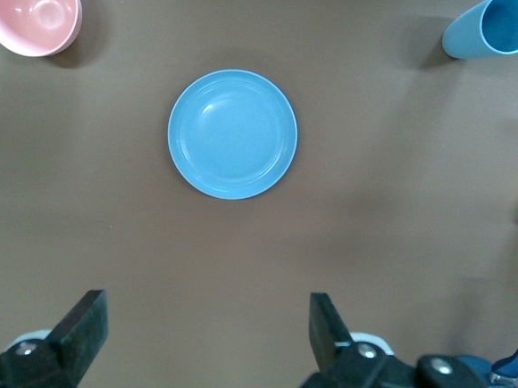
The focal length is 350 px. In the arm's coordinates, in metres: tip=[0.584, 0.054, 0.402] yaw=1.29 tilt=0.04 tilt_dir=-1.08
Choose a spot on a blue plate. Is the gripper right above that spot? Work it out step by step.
Blue plate: pixel (233, 128)
Where the gripper would land: (232, 177)
Error right in the image ≈ 0.003 m
Error up in the image ≈ 0.078 m
Image right, in the arm's axes = (cos(yaw), sin(yaw)) = (cos(1.29), sin(1.29)) = (0.277, 0.961)
Image up, in the arm's axes = (-sin(yaw), cos(yaw)) = (-0.961, 0.277)
Move = error right × image right + error up × image up = 0.003 × (0.277, 0.961) + 0.078 × (-0.961, 0.277) = (-0.074, 0.024) m
Goal = tip + move = (0.584, 0.054) + (-0.074, 0.024) = (0.510, 0.078) m
Length of the move = √((-0.074)² + 0.024²) = 0.078 m
Lined up (within 0.02 m)? 0.078 ≥ 0.02, so no
